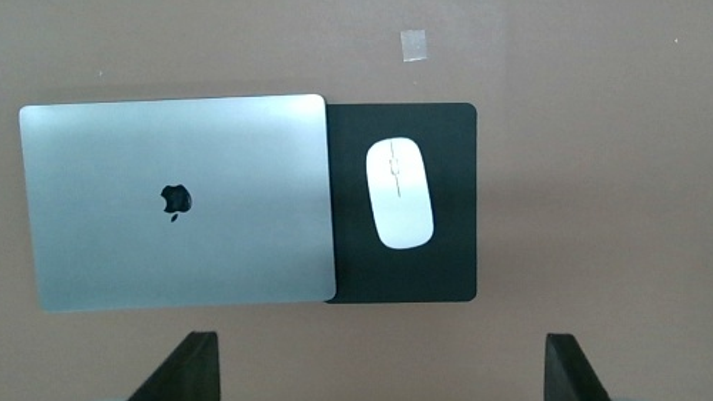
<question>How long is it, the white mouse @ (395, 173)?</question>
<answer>around 112 mm</answer>
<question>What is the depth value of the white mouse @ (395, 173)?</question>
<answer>around 544 mm</answer>
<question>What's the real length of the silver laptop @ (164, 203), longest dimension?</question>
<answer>around 299 mm</answer>
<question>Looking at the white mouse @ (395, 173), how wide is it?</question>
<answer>around 55 mm</answer>
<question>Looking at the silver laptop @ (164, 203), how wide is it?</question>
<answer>around 209 mm</answer>
